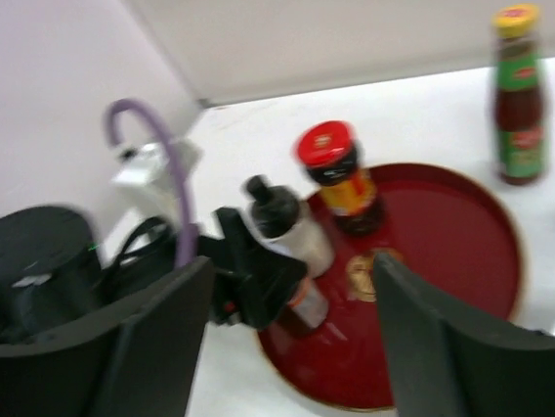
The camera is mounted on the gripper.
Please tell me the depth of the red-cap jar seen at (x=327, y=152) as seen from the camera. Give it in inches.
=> 15.3 in.
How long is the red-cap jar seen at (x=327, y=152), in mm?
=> 140 mm.
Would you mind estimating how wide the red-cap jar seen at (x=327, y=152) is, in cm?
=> 5.7 cm.
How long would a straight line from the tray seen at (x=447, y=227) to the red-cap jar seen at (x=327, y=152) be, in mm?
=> 164 mm.
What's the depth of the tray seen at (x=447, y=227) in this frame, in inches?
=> 17.1 in.
